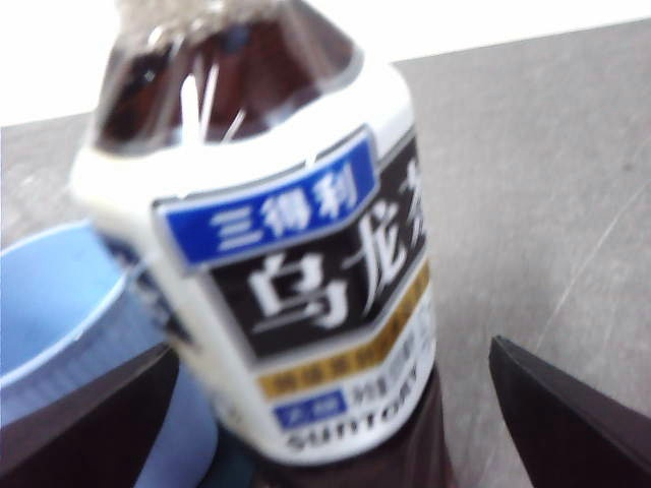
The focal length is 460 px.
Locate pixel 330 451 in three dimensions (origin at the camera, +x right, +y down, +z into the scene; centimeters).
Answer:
(-0.1, 4.5, 9.9)

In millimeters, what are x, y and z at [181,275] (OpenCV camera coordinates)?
(-23, 5, 69)

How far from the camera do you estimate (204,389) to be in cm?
9.6

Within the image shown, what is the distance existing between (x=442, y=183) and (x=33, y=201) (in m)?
0.44

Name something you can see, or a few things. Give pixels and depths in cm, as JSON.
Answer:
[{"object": "bottle", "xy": [295, 263], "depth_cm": 7.0}]

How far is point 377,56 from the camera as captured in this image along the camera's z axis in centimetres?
56.9

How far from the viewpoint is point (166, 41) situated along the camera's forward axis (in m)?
0.07

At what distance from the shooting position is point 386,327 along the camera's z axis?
8.8 centimetres

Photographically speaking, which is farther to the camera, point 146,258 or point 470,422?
point 470,422

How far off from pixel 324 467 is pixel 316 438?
0.01 meters

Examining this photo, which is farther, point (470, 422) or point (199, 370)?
point (470, 422)

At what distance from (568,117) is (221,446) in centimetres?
36.2

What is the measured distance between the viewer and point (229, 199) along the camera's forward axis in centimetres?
6.3

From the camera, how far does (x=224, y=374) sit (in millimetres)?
85

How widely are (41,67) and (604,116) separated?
710mm

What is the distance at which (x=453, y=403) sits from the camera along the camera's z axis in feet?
0.69

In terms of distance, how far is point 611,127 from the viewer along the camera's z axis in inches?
14.08

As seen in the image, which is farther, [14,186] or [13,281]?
[14,186]
